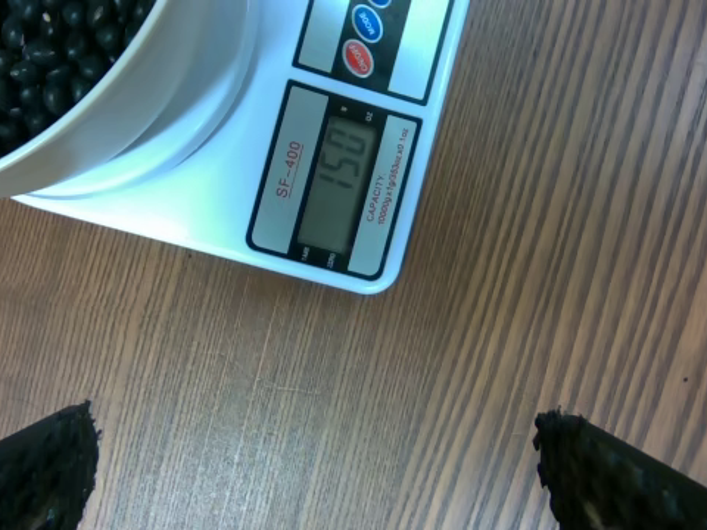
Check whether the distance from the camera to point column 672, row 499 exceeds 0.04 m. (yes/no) yes
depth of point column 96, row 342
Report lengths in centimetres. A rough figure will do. Looks like 20 cm.
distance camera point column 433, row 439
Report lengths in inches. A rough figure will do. Depth: 8 in.
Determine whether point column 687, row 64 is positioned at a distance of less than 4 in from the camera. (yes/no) no
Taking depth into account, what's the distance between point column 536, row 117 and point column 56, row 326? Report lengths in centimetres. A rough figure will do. Estimated: 23 cm.
